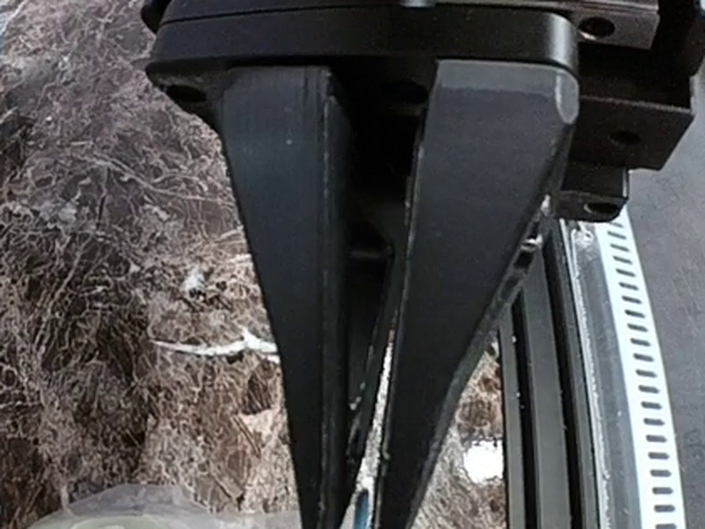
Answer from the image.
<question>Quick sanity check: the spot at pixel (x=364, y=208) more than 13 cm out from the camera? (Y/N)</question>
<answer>N</answer>
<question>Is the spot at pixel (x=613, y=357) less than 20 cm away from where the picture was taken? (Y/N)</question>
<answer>N</answer>
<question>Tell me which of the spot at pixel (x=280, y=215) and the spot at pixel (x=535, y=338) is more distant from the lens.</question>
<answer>the spot at pixel (x=535, y=338)</answer>
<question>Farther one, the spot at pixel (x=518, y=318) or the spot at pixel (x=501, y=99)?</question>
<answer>the spot at pixel (x=518, y=318)</answer>
